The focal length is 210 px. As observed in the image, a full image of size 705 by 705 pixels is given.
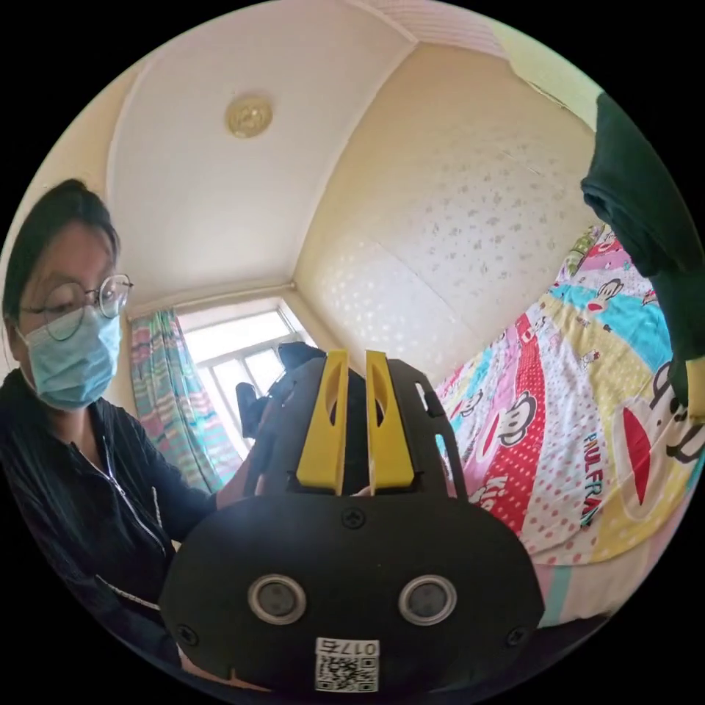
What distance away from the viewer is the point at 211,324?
6.883 ft

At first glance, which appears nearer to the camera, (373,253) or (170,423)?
(170,423)

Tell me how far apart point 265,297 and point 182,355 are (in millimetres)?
1264

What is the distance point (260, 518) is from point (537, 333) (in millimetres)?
1018

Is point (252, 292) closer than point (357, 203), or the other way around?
point (357, 203)

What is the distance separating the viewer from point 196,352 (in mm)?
1829

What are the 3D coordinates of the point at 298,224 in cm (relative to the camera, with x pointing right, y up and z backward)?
(-64.0, 160.3, -210.7)

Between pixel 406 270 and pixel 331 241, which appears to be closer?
pixel 406 270

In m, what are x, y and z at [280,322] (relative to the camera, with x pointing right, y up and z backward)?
(-0.971, 0.505, -2.682)

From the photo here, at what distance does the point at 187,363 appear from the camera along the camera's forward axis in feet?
4.930

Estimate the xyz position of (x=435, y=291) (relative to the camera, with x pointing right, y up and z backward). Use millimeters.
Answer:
(657, 533, -1510)

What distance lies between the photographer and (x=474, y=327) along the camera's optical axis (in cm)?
137.8

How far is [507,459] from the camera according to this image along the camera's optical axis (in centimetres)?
25.7

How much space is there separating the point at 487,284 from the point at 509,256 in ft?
0.845

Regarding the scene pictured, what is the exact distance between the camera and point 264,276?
7.972 feet

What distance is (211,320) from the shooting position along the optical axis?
6.799ft

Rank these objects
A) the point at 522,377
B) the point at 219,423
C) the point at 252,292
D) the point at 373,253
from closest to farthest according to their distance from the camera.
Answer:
the point at 522,377
the point at 219,423
the point at 373,253
the point at 252,292

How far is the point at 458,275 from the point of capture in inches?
52.53

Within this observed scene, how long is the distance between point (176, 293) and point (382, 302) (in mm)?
2225

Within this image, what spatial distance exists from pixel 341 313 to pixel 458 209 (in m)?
1.579

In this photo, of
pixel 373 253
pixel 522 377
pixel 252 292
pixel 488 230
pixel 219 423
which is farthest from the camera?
pixel 252 292

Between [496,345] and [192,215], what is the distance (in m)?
2.626

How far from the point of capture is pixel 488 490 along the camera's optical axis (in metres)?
0.223
